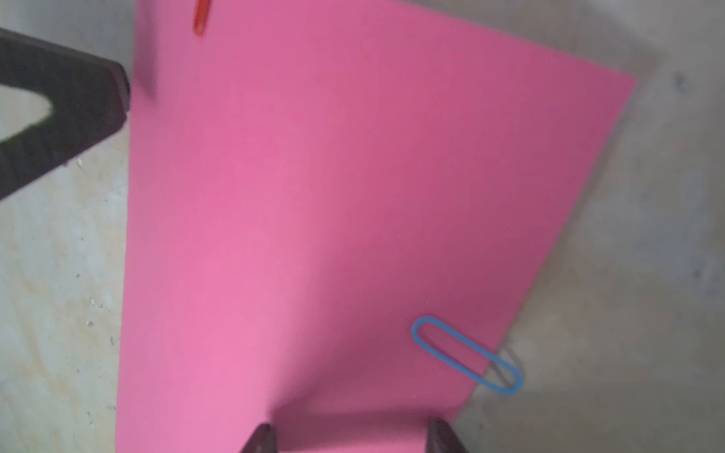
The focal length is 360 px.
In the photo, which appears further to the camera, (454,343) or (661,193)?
(454,343)

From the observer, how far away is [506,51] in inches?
2.63

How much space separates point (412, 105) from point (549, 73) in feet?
0.081

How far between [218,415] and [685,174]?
13.7 centimetres

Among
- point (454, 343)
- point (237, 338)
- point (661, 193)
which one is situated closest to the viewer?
point (661, 193)

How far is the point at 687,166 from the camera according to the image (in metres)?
0.061

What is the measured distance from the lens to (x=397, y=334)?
0.089m

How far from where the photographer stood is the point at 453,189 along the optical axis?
7.6 centimetres

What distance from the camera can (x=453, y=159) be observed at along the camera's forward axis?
0.243 feet

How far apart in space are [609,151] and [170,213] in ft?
0.372

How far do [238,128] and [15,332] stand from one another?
249 millimetres

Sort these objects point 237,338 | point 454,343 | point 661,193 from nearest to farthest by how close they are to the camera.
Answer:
point 661,193 < point 454,343 < point 237,338

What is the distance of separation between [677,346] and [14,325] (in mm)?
323

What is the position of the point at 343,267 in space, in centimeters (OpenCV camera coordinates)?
(-0.5, 0.9, 9.0)

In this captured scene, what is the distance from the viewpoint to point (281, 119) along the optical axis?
0.085 meters

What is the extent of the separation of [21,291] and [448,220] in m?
0.257

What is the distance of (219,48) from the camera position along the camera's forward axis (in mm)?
89

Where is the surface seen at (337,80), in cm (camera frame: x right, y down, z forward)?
(-0.5, -2.9, 7.8)

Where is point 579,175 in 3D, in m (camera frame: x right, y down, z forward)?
(0.040, -0.009, 0.068)

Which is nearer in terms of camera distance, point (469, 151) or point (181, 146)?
point (469, 151)

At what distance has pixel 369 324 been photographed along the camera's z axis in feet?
0.298

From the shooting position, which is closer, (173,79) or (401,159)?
(401,159)

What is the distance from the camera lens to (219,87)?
91mm
